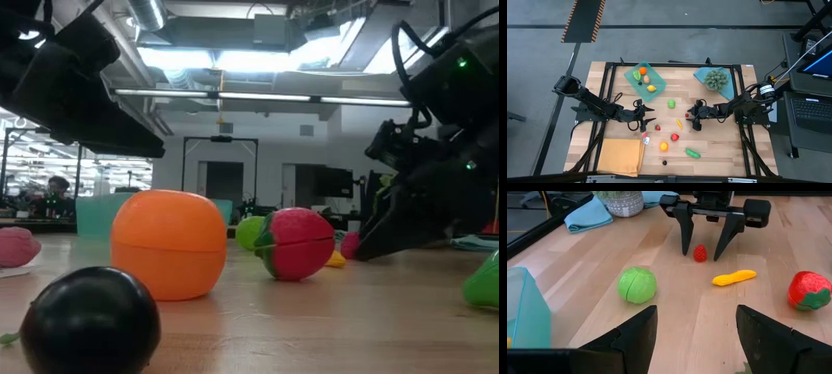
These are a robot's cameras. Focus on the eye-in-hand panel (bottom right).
Which would the camera see as farther away: the red strawberry at (808,289) or the surface at (551,271)?
A: the red strawberry at (808,289)
B: the surface at (551,271)
B: the surface at (551,271)
Which would the camera see as farther away: the surface at (527,319) or the green cabbage-like ball at (637,284)?
A: the surface at (527,319)
B: the green cabbage-like ball at (637,284)
B: the green cabbage-like ball at (637,284)
Which would the camera see as farther away: the surface at (538,262) or the surface at (780,281)?
A: the surface at (780,281)
B: the surface at (538,262)
B: the surface at (538,262)
Which would the camera see as farther away: the surface at (509,197) or the surface at (728,333)?
A: the surface at (509,197)
B: the surface at (728,333)
A: the surface at (509,197)
In three-dimensional space, how far apart are the red strawberry at (808,289) and the green cabbage-like ball at (637,284)?
A: 0.31 m
B: 0.08 m
C: 0.12 m
D: 0.20 m
D: 0.20 m
Report the depth value at the surface at (799,326).
A: 0.02 m
B: 0.20 m
C: 0.10 m
D: 0.05 m
B: 0.20 m
The surface at (780,281) to the surface at (728,333), how far?
A: 0.18 m
B: 0.05 m
C: 0.08 m
D: 0.12 m
D: 0.12 m
